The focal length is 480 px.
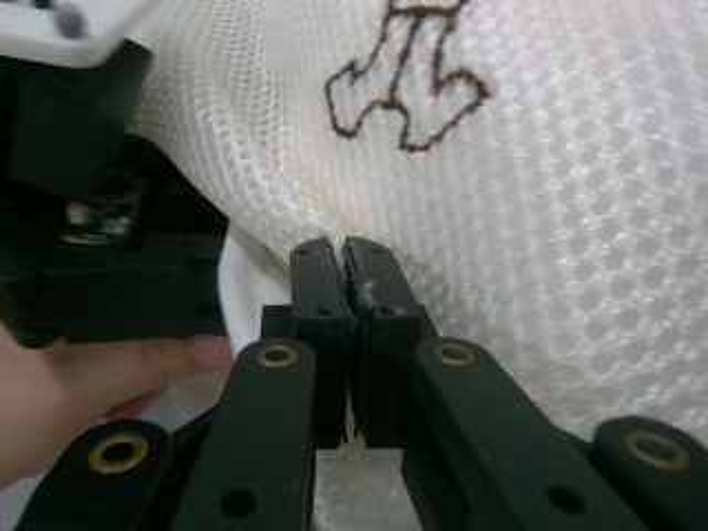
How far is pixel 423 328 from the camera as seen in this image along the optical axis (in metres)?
0.086

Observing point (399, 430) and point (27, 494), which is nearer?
point (399, 430)

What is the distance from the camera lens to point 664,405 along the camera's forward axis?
0.085 meters

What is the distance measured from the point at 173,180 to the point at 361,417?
0.104 metres

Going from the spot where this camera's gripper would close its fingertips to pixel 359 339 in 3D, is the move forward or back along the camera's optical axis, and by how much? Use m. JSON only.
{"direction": "back", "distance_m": 0.031}

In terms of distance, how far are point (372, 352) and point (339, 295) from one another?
0.012 metres

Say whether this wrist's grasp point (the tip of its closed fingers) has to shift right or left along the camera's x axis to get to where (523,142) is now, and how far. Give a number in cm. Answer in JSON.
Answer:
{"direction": "right", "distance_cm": 3.3}

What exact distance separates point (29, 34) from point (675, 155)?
0.113 meters

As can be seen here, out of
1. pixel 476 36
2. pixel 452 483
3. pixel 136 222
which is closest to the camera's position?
pixel 452 483

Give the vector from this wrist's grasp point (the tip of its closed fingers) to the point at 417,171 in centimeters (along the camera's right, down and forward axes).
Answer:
(1.5, -2.7, -0.7)

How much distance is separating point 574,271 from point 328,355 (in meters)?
0.046

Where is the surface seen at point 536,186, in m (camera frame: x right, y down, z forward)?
(0.033, -0.014, 0.092)

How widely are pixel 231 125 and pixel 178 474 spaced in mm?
98

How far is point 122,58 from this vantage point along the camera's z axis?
0.111 m

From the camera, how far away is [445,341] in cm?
7.5

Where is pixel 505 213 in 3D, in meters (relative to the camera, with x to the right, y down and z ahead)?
(0.028, -0.010, 0.094)

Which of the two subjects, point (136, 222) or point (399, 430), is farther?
point (136, 222)

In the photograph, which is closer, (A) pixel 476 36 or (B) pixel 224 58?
(A) pixel 476 36

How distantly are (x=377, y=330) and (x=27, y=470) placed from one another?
15.4cm

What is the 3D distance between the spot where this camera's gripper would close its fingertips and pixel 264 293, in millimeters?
29

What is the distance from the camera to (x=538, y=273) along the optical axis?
90 mm

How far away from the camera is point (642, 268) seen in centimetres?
8.5

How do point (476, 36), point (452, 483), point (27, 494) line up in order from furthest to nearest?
point (27, 494) → point (476, 36) → point (452, 483)

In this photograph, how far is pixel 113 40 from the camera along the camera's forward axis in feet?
0.299

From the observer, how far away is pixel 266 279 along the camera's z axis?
133mm

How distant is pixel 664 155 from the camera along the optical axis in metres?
0.084

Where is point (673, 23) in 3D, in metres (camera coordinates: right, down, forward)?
(0.053, -0.040, 0.085)
